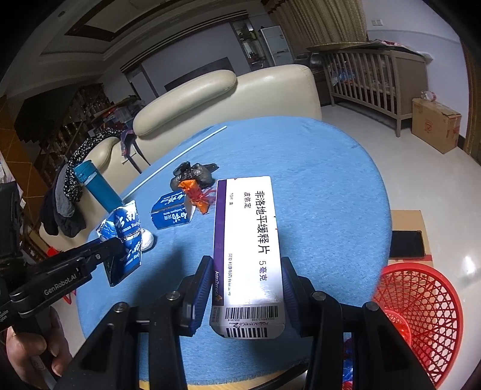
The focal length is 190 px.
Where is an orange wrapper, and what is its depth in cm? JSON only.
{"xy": [189, 187], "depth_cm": 31.3}
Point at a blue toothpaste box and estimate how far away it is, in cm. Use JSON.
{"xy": [174, 209], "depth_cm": 34.3}
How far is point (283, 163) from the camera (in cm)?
37.4
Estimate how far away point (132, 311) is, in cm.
6.8
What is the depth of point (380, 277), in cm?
16.1
